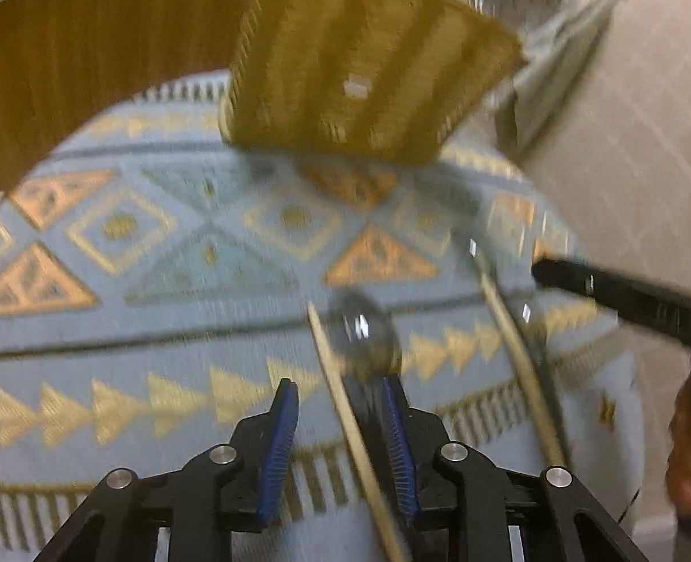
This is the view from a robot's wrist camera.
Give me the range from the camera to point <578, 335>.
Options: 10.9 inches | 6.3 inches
10.9 inches
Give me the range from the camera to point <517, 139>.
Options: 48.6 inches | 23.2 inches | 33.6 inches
23.2 inches
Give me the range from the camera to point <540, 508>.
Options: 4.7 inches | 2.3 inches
2.3 inches
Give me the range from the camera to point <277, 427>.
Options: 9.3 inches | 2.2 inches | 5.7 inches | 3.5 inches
3.5 inches
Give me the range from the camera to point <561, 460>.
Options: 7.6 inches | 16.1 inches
7.6 inches
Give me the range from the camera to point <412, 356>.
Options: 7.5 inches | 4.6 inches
7.5 inches
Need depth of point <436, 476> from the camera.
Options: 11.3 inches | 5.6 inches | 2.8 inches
2.8 inches
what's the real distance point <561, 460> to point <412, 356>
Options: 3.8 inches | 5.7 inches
5.7 inches
